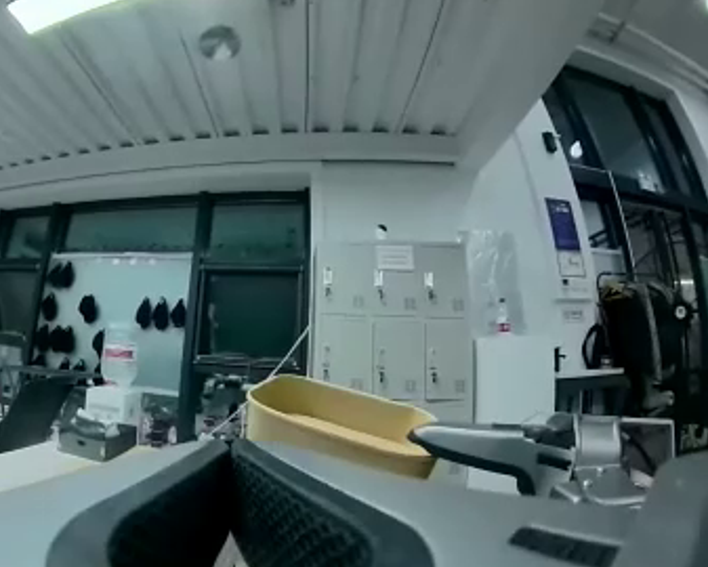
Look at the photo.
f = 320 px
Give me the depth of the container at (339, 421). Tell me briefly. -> 0.43 meters from the camera.
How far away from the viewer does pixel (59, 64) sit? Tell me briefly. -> Approximately 1.58 meters.
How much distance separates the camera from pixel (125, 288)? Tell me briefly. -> 2.98 meters from the camera.
